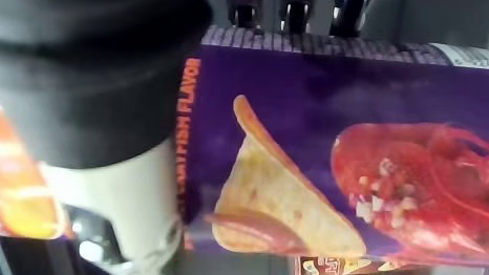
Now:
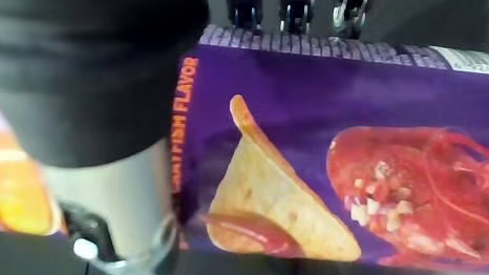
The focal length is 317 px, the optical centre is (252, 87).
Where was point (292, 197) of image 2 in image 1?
moved
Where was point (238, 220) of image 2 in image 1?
moved
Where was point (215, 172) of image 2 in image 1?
moved
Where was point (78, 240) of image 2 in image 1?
on the gripper
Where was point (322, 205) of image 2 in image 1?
moved
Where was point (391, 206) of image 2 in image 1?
moved
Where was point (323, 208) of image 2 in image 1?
moved
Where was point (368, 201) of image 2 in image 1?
moved
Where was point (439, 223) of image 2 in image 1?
moved
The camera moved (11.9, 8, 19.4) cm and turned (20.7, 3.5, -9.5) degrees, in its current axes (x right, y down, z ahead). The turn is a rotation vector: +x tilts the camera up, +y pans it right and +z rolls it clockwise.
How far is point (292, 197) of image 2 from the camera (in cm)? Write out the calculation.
In image 1: it moved, so can't triangulate
Depth by eye ≈ 8.6 cm
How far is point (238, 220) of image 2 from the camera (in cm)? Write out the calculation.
In image 1: it moved, so can't triangulate
Depth by eye ≈ 8.5 cm
